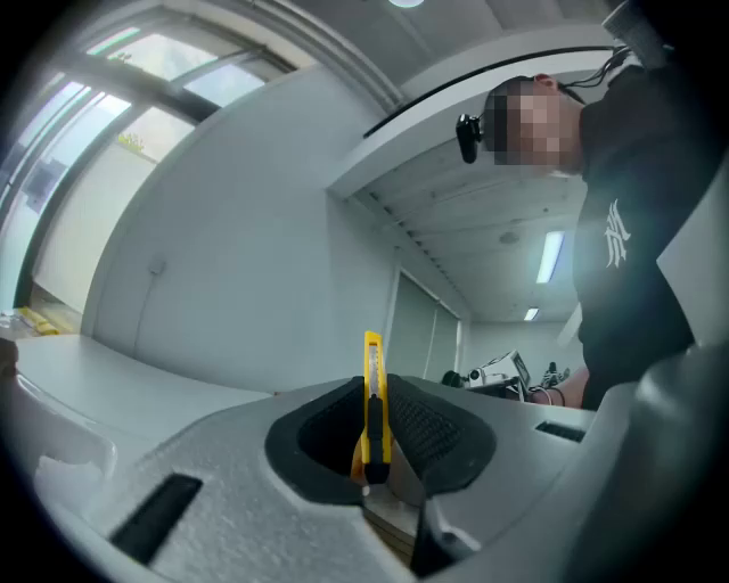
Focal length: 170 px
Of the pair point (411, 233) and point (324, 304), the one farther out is point (411, 233).
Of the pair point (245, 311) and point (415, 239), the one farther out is point (415, 239).
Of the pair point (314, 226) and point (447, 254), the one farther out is point (447, 254).
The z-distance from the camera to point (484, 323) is 14.0 ft.
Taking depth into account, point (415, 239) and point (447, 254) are 1.8 ft apart.
